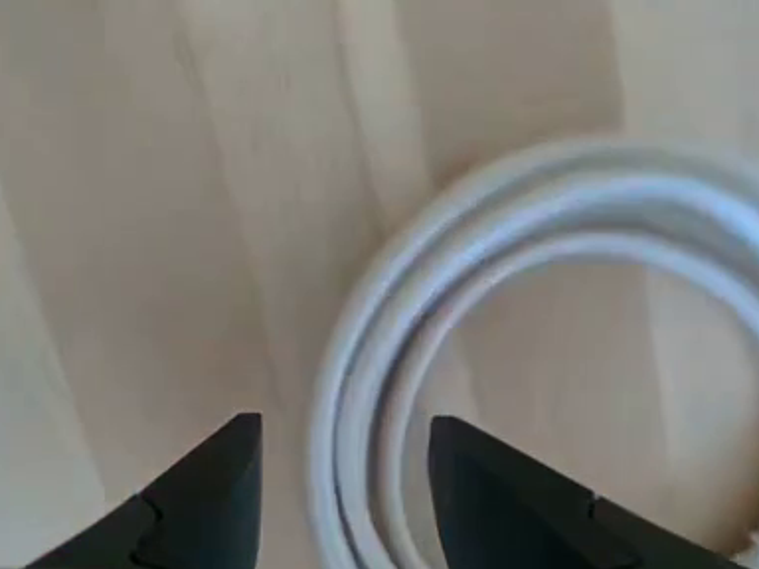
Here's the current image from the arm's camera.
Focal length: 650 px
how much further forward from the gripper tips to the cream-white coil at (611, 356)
5.4 cm
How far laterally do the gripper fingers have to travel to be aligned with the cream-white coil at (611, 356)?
right 7.0 cm
